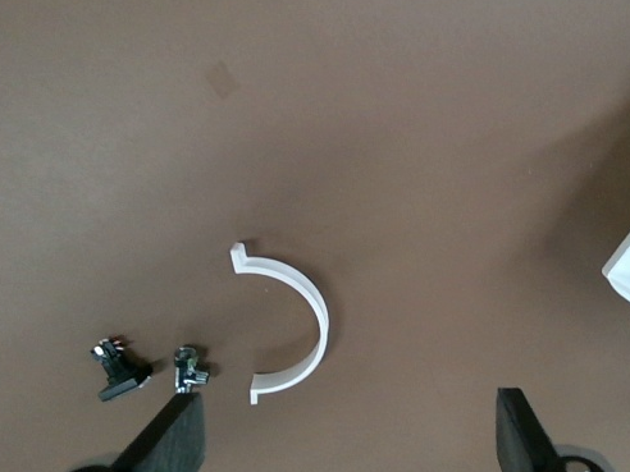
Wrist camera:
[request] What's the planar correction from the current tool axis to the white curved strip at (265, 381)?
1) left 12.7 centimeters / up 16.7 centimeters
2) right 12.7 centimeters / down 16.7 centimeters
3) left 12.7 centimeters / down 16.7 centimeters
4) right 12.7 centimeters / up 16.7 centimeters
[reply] 3)
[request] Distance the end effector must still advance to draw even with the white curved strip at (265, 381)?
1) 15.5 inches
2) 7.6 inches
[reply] 1)
